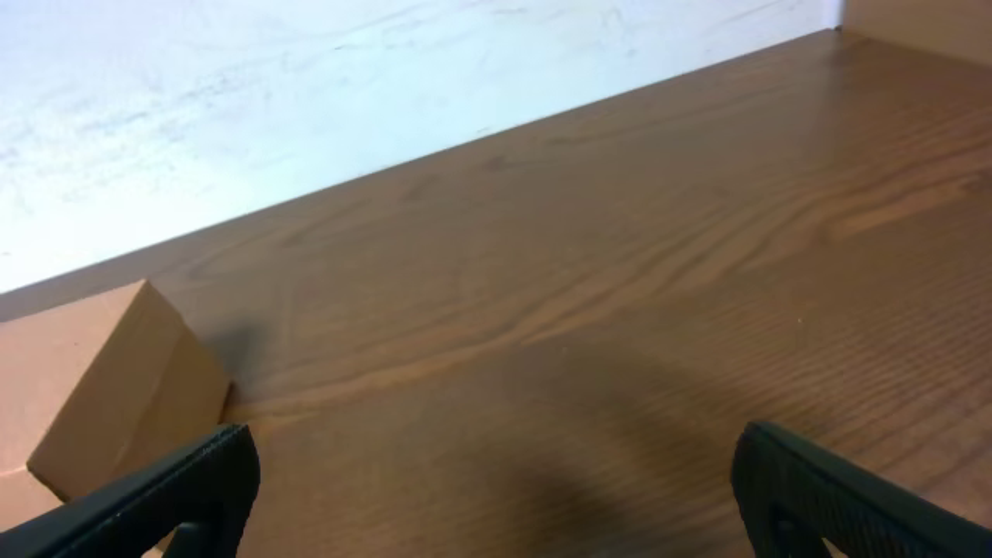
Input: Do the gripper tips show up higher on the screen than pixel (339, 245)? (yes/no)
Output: No
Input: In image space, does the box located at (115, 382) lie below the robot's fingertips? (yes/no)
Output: No
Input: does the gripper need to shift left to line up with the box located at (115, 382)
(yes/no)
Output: Yes
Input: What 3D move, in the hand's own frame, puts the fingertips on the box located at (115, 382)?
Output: Left 7.9 inches, down 3.5 inches and forward 5.7 inches
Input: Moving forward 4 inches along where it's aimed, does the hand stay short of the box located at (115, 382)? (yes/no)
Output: Yes
